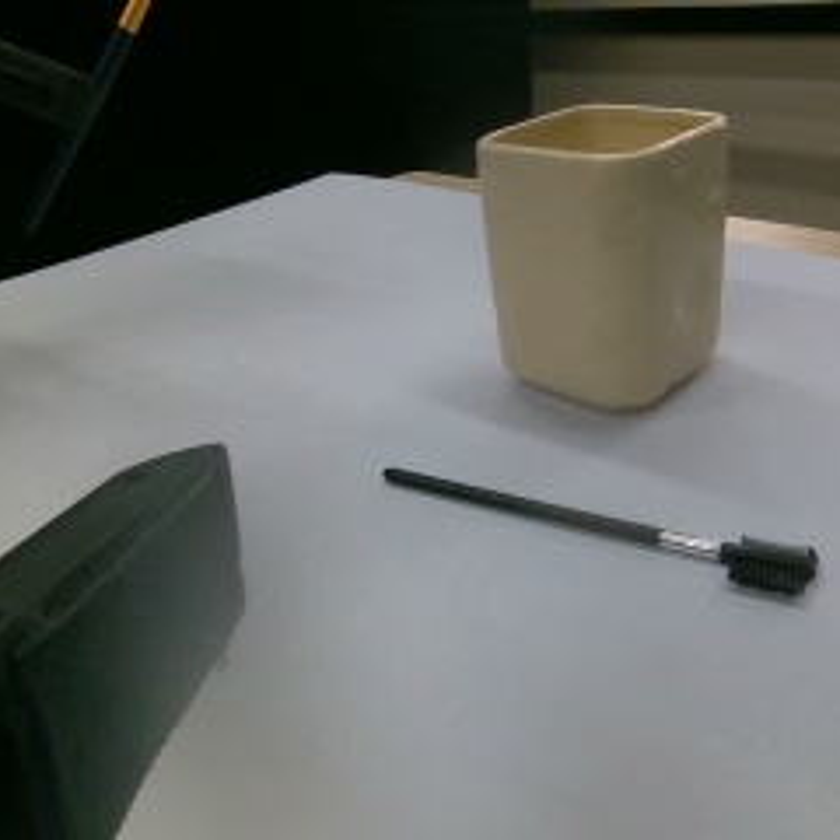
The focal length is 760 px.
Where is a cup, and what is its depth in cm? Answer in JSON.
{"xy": [603, 264], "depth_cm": 28.3}
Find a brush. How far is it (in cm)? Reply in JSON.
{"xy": [586, 516], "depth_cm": 26.8}
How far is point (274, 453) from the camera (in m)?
0.325
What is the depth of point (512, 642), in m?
0.226
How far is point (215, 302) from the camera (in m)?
0.478
